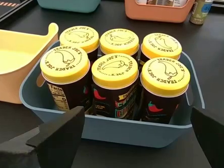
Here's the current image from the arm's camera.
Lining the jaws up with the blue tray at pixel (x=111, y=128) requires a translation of 23 mm left and 47 mm down.
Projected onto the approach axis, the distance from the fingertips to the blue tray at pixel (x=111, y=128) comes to 57 mm.
